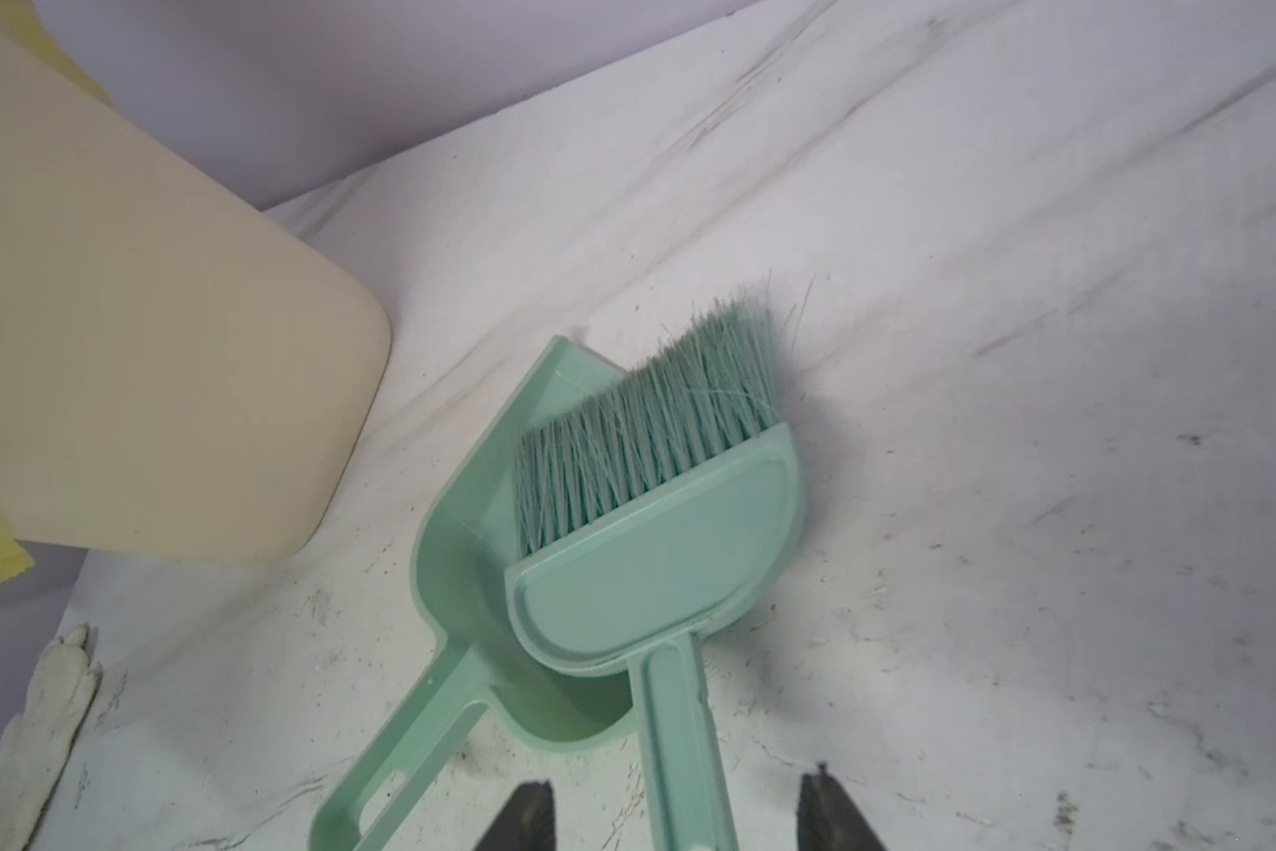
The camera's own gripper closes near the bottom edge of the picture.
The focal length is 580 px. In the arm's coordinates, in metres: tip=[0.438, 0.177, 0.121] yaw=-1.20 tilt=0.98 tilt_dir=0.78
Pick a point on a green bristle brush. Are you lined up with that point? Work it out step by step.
Green bristle brush: at (660, 502)
Going straight down, the gripper lands at: (834, 774)
Error right in the picture ~ -0.042 m
Error up in the picture ~ 0.080 m
Picture right, in the arm's axes = (cos(yaw), sin(yaw)) = (cos(-1.20), sin(-1.20)) = (0.362, -0.932)
Picture up, in the arm's axes = (-sin(yaw), cos(yaw)) = (0.932, 0.362)
Move = error right * picture right + error up * picture up = -0.042 * (0.362, -0.932) + 0.080 * (0.932, 0.362) = (0.059, 0.068) m
Goal = tip + move = (0.438, 0.177) + (0.059, 0.068) = (0.497, 0.245) m
Length of the move = sqrt(0.059**2 + 0.068**2) = 0.090 m
Lined up (within 0.02 m)? 0.090 >= 0.02, so no
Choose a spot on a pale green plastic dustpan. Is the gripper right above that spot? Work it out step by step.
Pale green plastic dustpan: at (569, 714)
Going straight down, the gripper lands at: (834, 774)
Error right in the picture ~ -0.091 m
Error up in the picture ~ 0.017 m
Picture right, in the arm's axes = (cos(yaw), sin(yaw)) = (cos(-1.20), sin(-1.20)) = (0.362, -0.932)
Picture up, in the arm's axes = (-sin(yaw), cos(yaw)) = (0.932, 0.362)
Move = error right * picture right + error up * picture up = -0.091 * (0.362, -0.932) + 0.017 * (0.932, 0.362) = (-0.017, 0.091) m
Goal = tip + move = (0.438, 0.177) + (-0.017, 0.091) = (0.421, 0.268) m
Length of the move = sqrt((-0.017)**2 + 0.091**2) = 0.093 m
Lined up (within 0.02 m)? 0.093 >= 0.02, so no
